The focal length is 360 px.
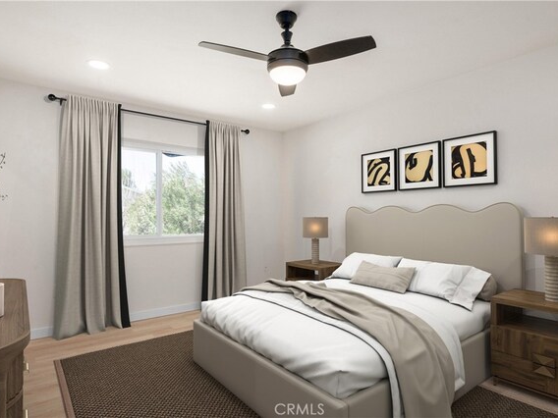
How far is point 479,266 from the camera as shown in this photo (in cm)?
311

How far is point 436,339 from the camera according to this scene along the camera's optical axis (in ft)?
6.89

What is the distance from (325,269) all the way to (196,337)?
1.82 m

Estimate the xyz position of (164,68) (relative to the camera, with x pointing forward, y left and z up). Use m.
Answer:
(3.22, 1.02, 1.26)

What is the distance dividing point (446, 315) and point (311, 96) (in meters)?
2.60

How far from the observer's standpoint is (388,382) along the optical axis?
1.82 m

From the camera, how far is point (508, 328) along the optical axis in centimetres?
248

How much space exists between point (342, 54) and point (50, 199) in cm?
325

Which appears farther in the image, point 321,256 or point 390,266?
point 321,256

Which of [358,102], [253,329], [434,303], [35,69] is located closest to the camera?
[253,329]

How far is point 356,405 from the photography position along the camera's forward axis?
1.66 m

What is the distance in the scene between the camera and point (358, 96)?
3.97 metres

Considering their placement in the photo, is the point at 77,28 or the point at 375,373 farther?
the point at 77,28

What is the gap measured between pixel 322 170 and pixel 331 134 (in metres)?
0.49

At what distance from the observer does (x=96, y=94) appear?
391cm

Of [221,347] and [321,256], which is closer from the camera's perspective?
[221,347]

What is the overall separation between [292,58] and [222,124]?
2.72m

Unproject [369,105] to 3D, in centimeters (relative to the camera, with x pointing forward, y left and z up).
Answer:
(422, -108, 123)

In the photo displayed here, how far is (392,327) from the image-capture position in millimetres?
2078

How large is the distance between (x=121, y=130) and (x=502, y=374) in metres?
4.29

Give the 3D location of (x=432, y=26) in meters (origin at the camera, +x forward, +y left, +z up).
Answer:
(2.50, -1.09, 1.29)

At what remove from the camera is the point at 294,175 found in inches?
211

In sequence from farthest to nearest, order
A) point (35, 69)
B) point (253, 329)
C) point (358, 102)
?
point (358, 102) → point (35, 69) → point (253, 329)
